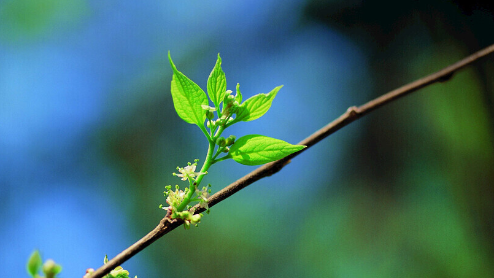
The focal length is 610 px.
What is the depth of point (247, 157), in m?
0.150
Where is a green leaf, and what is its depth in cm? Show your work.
Pixel: (261, 149)
Edges: (229, 152), (305, 146)
Size in the image = √((305 − 229)² + (152 − 146)²) = 76 px
True size ≈ 1.9 cm
Depth = focal length × true size ÷ size in the image = 610 × 1.9 ÷ 76 = 15.2 cm
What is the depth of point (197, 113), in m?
0.151
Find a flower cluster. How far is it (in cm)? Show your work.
Pixel: (187, 196)
Edges: (185, 226), (196, 160)
Size in the image = √((196 − 185)² + (226 − 160)²) = 67 px
True size ≈ 1.6 cm
Depth = focal length × true size ÷ size in the image = 610 × 1.6 ÷ 67 = 14.6 cm
